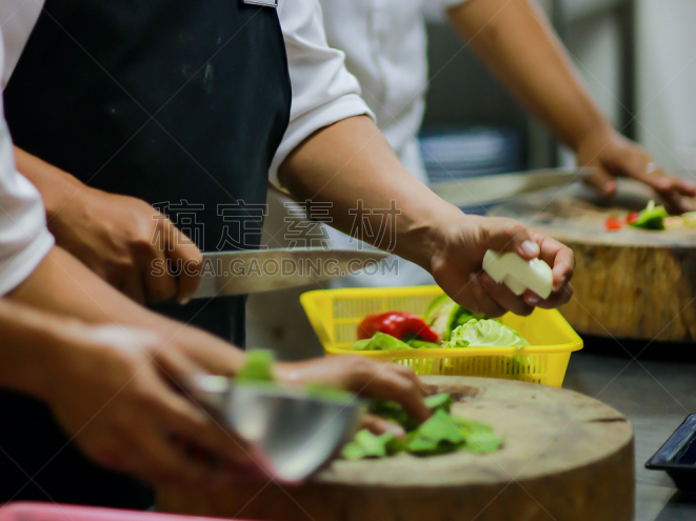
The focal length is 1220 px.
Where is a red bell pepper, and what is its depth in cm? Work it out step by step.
Position in the image: (396, 326)
Edge pixels: (360, 323), (440, 336)
Span in pixels = √((440 - 360)² + (336 - 323)²) = 81 px
True span ≈ 8.6 cm
Depth = focal length × true span / span in pixels = 1220 × 8.6 / 81 = 129.5 cm
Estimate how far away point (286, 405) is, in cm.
85.9
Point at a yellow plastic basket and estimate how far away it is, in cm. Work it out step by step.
Position in the image: (457, 360)
Edge pixels: (305, 309), (569, 358)
Span in pixels = √((569 - 305)² + (358 - 309)²) = 269 px
True span ≈ 28.1 cm
Depth = focal length × true span / span in pixels = 1220 × 28.1 / 269 = 127.4 cm
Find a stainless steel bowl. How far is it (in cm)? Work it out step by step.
Position in the image: (282, 422)
Edge pixels: (190, 388), (350, 439)
Span in pixels = √((350 - 190)² + (439 - 388)²) = 168 px
True span ≈ 11.9 cm
Depth = focal length × true span / span in pixels = 1220 × 11.9 / 168 = 86.4 cm
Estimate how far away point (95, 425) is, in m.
0.85
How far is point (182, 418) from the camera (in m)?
0.83
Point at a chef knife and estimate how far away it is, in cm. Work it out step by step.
Position in the image: (277, 268)
Edge pixels: (201, 277), (386, 254)
Span in pixels = √((386 - 201)² + (277 - 254)²) = 186 px
True span ≈ 18.5 cm
Depth = focal length × true span / span in pixels = 1220 × 18.5 / 186 = 121.3 cm
